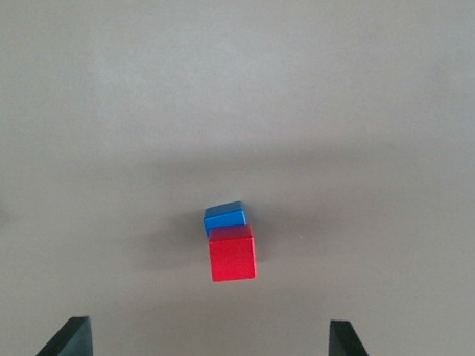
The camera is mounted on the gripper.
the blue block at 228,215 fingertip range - 32.5 cm
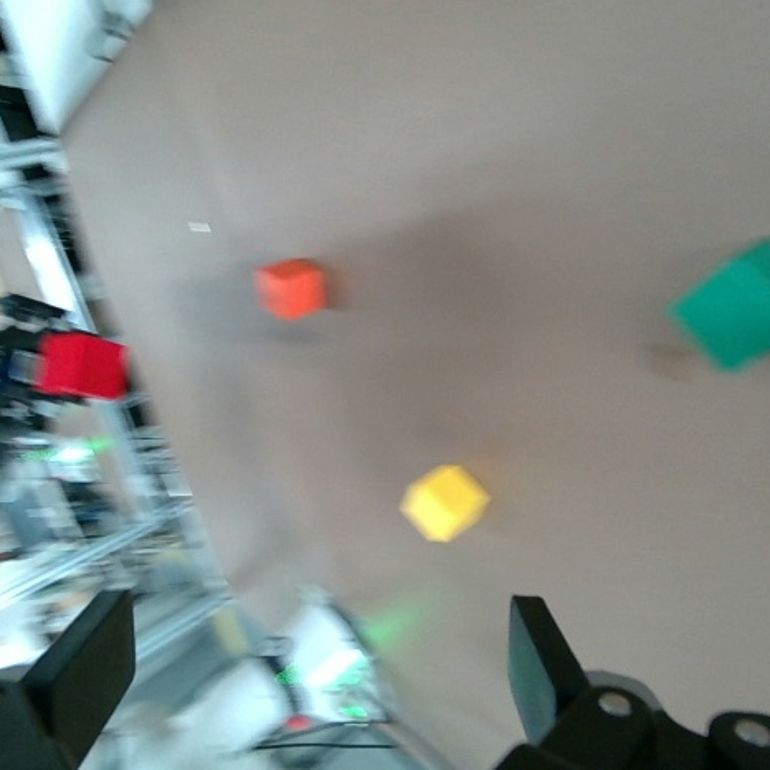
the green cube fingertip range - 27.7 cm
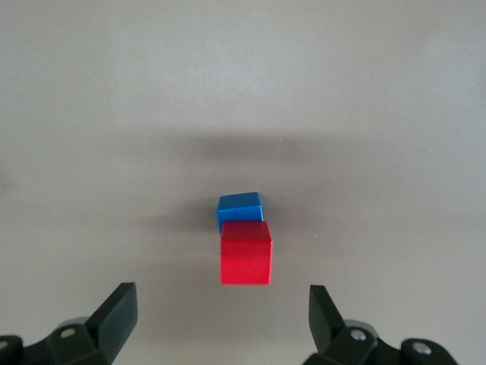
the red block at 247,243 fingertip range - 11.5 cm
